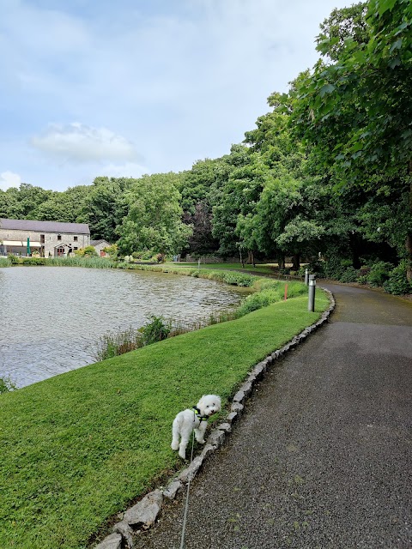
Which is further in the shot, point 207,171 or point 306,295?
point 207,171

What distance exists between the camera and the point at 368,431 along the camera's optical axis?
12.0ft

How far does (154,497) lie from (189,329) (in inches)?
306

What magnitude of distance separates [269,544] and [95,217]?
72.7 metres

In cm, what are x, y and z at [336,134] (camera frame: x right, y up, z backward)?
(210, 226, -542)

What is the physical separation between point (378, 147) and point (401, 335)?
16.7 ft

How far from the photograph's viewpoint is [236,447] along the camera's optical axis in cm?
333

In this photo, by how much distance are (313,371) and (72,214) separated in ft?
253

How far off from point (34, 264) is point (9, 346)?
136 feet

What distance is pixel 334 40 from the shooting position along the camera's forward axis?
441 cm

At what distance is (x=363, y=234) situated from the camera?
832 inches

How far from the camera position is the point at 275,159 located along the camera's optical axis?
1183 inches

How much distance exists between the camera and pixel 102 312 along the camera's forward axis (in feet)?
44.4

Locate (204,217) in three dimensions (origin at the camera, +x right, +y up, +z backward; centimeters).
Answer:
(-17, 764, -4500)

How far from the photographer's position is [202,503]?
2561mm

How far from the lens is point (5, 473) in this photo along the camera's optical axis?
2799 mm

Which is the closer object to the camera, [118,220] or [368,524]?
[368,524]

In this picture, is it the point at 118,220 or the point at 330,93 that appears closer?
the point at 330,93

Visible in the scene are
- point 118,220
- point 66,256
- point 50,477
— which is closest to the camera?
point 50,477

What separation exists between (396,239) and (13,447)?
54.6 feet

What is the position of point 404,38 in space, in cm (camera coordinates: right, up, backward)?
(219, 261, -371)

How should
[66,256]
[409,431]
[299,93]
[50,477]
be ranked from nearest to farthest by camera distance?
[50,477] < [409,431] < [299,93] < [66,256]

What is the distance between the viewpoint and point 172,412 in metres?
3.85
